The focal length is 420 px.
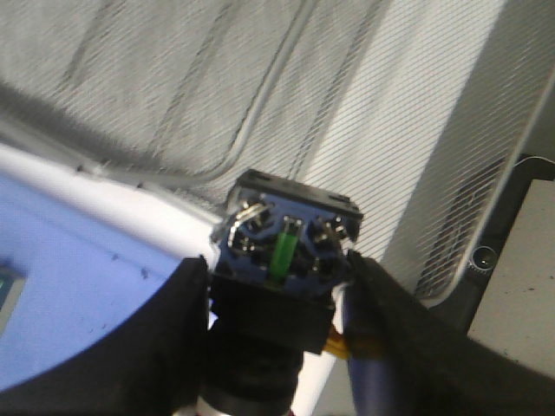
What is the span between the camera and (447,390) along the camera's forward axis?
6.3cm

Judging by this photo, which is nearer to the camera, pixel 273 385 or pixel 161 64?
pixel 273 385

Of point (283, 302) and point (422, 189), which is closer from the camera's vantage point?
point (283, 302)

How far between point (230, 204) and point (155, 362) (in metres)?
0.051

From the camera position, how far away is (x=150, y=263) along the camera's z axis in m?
0.345

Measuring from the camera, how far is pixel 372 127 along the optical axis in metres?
0.359

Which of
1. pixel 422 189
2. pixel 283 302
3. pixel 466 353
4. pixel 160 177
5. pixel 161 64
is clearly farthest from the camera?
pixel 161 64

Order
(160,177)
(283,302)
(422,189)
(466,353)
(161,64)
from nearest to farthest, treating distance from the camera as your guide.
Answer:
1. (466,353)
2. (283,302)
3. (160,177)
4. (422,189)
5. (161,64)

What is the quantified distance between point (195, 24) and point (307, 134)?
0.138m

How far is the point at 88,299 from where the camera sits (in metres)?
0.368

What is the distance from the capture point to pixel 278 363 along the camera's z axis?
11.0cm

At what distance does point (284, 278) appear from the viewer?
11.1 centimetres

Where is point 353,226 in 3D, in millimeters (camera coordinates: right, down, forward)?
(20, 10, 112)

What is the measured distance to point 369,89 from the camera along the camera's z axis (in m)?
0.362

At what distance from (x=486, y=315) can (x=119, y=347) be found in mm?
931

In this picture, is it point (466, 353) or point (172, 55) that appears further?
point (172, 55)

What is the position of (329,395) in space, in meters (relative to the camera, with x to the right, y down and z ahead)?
(0.041, 0.168, 0.347)

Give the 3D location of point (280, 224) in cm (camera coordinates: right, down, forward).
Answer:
(0.1, 0.9, 11.1)

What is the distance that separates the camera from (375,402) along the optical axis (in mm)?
94

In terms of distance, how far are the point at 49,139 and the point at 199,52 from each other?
0.207 m

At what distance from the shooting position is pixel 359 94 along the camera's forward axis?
0.363 meters

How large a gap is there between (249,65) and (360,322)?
298 mm
